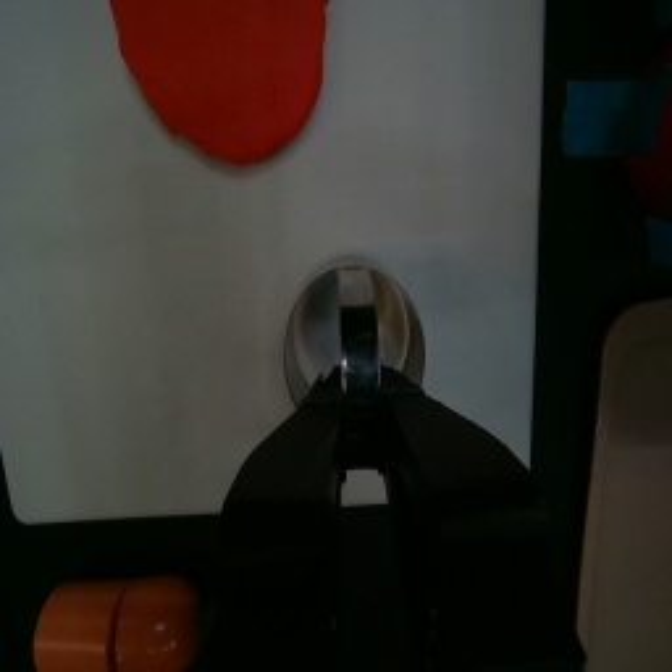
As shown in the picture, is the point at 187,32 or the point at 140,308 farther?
the point at 140,308

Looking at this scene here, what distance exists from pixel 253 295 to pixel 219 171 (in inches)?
1.89

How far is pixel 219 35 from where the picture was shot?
0.185 meters

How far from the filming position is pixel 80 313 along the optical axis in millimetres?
209

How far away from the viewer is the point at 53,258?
20.5 centimetres

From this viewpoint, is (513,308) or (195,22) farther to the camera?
(513,308)

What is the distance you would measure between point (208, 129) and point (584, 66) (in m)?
0.182

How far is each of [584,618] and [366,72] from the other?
24.4cm

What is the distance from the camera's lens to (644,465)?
0.219m

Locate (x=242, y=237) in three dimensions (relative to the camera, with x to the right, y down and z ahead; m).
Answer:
(-0.047, -0.036, 0.205)

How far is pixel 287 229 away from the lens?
0.671ft

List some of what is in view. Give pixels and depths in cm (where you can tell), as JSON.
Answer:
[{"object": "cutter", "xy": [350, 321]}, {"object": "white board", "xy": [158, 316], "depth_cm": 20.9}]

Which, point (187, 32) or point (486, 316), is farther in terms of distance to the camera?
point (486, 316)

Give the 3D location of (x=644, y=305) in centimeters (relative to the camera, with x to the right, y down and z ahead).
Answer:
(15.2, -1.0, 20.2)

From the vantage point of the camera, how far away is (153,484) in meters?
0.219

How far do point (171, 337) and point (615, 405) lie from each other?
23.2 cm

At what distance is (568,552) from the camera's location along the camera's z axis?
0.748 ft

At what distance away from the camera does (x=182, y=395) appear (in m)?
0.214
